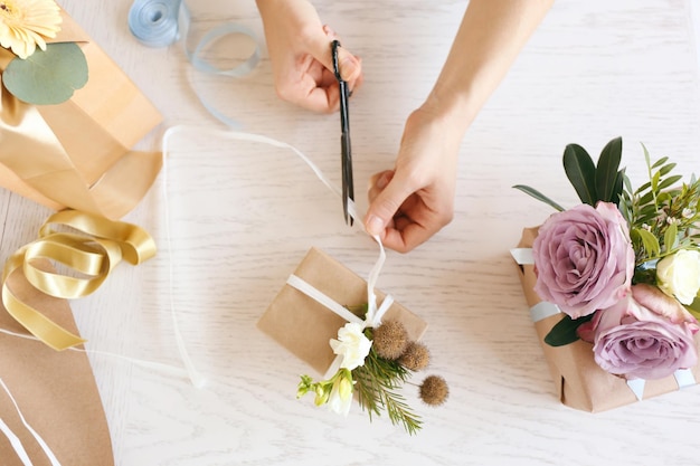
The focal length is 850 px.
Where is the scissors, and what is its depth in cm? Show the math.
Position in the image: (344, 139)
Edge pixels: (336, 40), (351, 224)
Apparent size = √((351 - 336)² + (224 - 40)²) = 185 px
Actual size ≈ 18.7 cm
Distance = focal length · actual size / apparent size = 850 · 18.7 / 185 = 85.9 cm
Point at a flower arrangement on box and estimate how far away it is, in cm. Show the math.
Position in the image: (377, 373)
Edge pixels: (302, 376), (446, 383)
Apparent size = √((446 - 302)² + (383 - 376)²) = 144 px
Actual size ≈ 13.7 cm
Distance = focal length · actual size / apparent size = 850 · 13.7 / 144 = 80.9 cm
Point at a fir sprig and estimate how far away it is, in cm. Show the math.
Position in the image: (385, 390)
Edge pixels: (365, 359), (413, 433)
Apparent size = √((413 - 365)² + (433 - 359)²) = 88 px
Actual size ≈ 8.6 cm
Distance = focal length · actual size / apparent size = 850 · 8.6 / 88 = 83.1 cm
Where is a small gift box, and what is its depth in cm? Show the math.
Position in the image: (579, 355)
Edge pixels: (514, 250), (631, 402)
Apparent size = √((631 - 514)² + (402 - 250)²) = 192 px
Actual size ≈ 17.8 cm
Distance = focal length · actual size / apparent size = 850 · 17.8 / 192 = 78.8 cm
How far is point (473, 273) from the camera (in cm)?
88.2
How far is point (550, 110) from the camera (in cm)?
90.9
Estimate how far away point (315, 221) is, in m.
0.90
